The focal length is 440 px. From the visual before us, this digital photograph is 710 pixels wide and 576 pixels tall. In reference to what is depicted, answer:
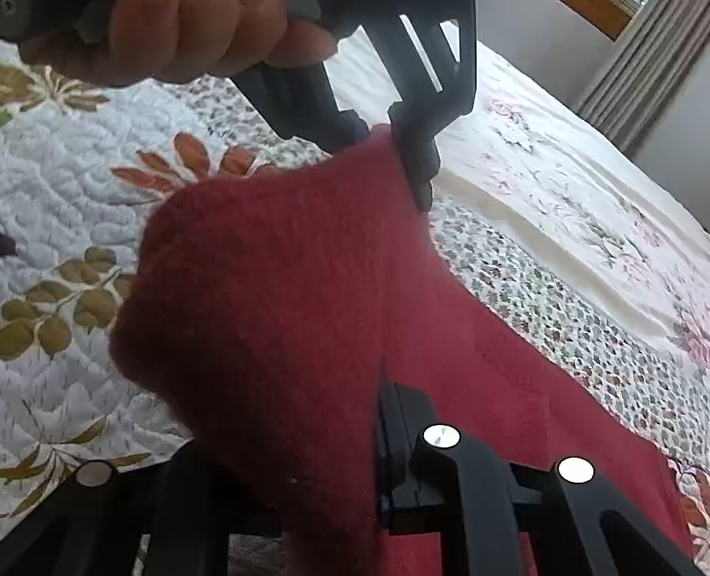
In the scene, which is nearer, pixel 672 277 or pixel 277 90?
pixel 277 90

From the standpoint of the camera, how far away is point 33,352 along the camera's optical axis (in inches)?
6.39

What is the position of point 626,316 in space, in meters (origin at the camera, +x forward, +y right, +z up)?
(0.505, 0.358, -0.047)

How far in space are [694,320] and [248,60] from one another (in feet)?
2.691

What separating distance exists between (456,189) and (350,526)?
460mm

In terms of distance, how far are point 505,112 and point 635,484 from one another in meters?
0.715

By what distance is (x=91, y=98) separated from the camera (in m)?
0.280

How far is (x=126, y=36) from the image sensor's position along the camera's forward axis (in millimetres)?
69

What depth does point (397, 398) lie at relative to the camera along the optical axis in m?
0.094

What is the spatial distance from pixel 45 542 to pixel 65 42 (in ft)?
0.338

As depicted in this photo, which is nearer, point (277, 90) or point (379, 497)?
point (379, 497)

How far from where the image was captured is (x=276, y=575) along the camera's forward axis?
0.176 m

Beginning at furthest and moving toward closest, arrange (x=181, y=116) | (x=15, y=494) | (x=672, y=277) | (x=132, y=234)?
(x=672, y=277)
(x=181, y=116)
(x=132, y=234)
(x=15, y=494)

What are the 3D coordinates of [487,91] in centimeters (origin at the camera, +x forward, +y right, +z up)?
(82.0, 28.1, 39.9)

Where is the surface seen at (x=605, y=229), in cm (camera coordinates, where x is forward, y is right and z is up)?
(66.5, 43.0, 9.0)

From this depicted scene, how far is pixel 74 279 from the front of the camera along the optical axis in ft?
0.638

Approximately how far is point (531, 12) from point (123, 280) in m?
1.709

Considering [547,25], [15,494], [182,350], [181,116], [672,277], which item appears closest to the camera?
[182,350]

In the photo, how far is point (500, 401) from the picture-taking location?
29.3 centimetres

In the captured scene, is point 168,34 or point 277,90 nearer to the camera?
point 168,34

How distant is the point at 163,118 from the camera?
1.024ft

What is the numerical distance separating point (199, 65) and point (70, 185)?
19.1cm

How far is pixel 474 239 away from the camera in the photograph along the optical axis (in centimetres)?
43.2
